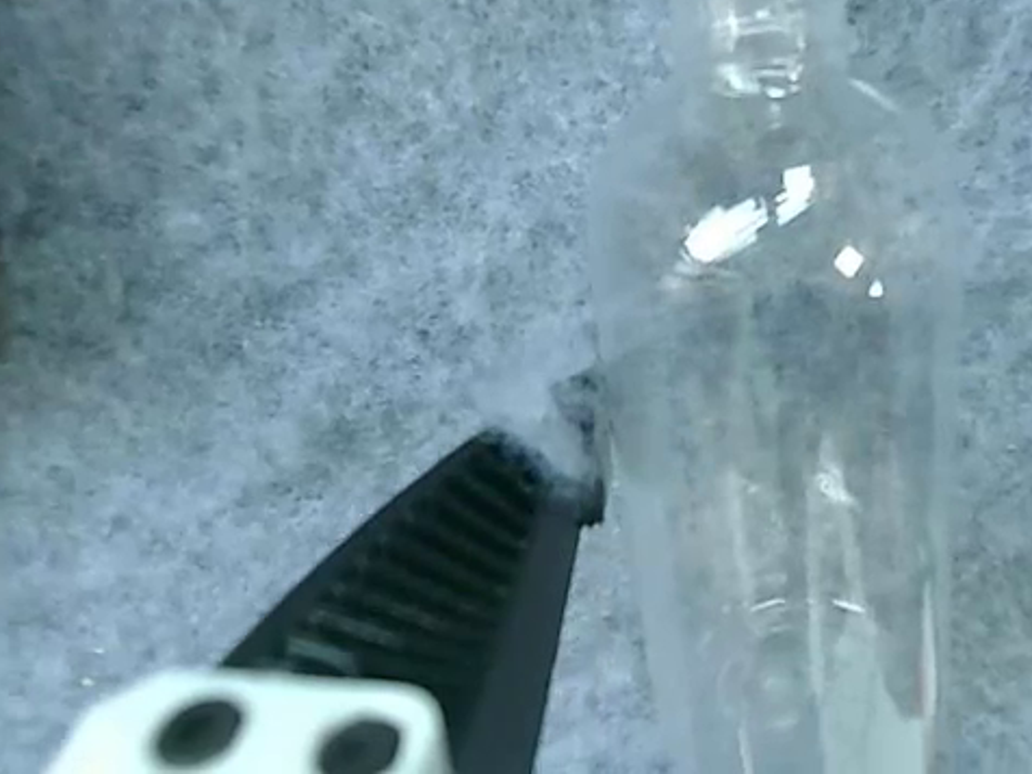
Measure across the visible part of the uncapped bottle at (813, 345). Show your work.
Actual span ≈ 4.9 cm
Endpoints: (597, 345), (955, 345)
Span in the image = 955 - 597 = 358 px
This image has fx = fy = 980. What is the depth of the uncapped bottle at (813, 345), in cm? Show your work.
Distance = focal length · actual span / span in the image = 980 · 4.9 / 358 = 13.4 cm
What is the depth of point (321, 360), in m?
0.140
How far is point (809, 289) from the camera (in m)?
0.124
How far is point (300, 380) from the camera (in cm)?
14.2
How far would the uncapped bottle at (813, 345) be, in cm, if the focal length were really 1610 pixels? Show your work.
Distance = focal length · actual span / span in the image = 1610 · 4.9 / 358 = 22.0 cm
